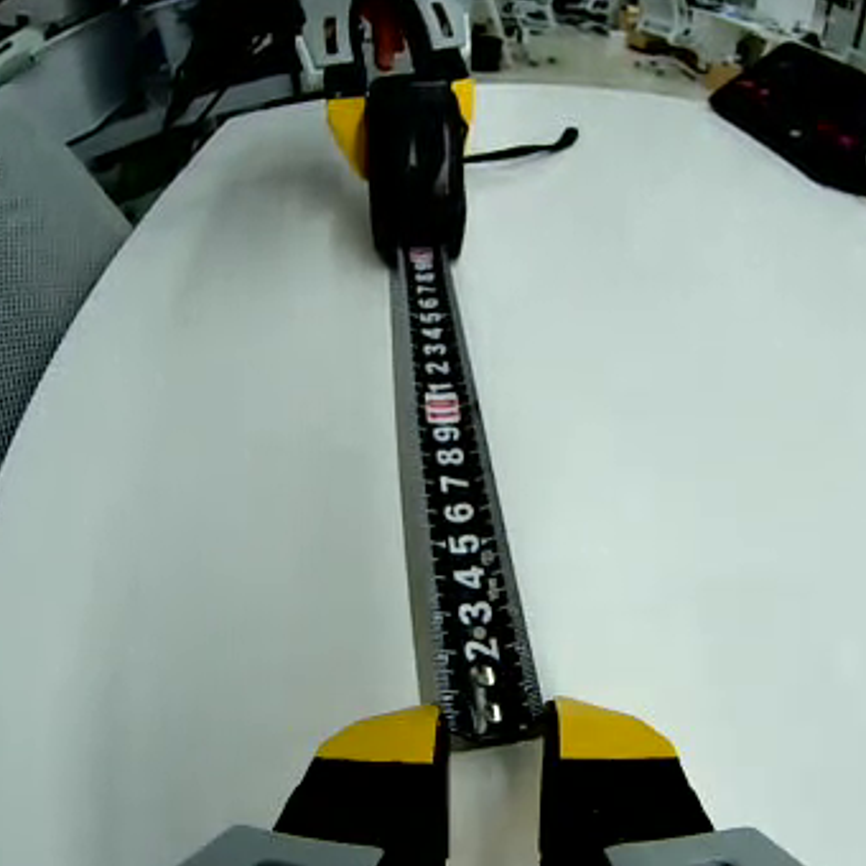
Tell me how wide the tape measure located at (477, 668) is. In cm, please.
Approximately 2.8 cm
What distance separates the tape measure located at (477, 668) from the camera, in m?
Approximately 0.121 m
